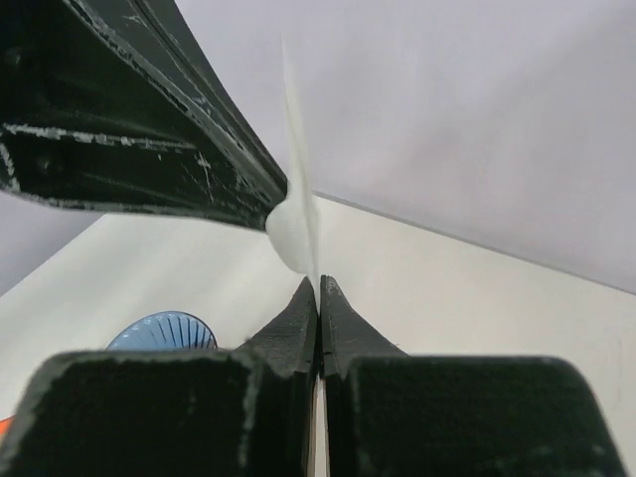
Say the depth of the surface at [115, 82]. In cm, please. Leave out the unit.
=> 10.0
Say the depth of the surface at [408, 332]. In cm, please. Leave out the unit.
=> 55.4
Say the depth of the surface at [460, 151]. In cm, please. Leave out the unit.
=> 57.6
